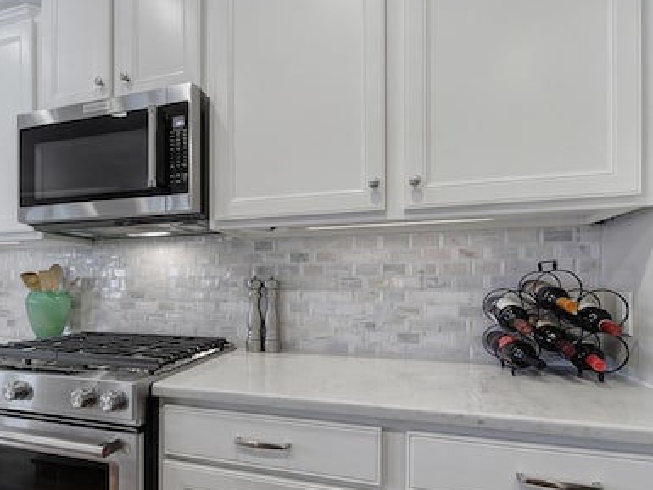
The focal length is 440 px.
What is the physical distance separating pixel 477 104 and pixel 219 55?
0.85m

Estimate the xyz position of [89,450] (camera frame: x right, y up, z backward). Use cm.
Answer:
(-65, -56, -107)

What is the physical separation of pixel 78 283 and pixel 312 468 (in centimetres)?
156

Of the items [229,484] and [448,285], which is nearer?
[229,484]

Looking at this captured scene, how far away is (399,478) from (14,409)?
3.65ft

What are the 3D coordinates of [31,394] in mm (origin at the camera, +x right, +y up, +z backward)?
(-869, -438, -1139)

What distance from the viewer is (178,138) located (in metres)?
1.48

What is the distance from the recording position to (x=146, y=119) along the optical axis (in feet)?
4.90

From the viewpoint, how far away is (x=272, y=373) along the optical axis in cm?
132

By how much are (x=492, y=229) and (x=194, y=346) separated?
114 centimetres

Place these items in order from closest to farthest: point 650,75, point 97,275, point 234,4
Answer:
point 650,75
point 234,4
point 97,275

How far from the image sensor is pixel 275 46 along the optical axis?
1508 millimetres

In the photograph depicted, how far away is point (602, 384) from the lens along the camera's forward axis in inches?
51.2

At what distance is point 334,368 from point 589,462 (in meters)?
0.71

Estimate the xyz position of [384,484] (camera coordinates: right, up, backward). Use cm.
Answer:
(13, -57, -101)

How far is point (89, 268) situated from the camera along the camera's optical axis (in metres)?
1.98

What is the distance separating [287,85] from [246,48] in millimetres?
204

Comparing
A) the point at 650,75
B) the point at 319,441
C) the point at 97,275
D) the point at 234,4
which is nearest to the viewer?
the point at 319,441

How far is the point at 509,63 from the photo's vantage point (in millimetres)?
1353

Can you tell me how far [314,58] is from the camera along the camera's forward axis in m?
1.47

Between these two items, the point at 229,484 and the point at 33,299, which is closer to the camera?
the point at 229,484

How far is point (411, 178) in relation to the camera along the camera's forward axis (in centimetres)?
137

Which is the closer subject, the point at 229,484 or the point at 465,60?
the point at 229,484
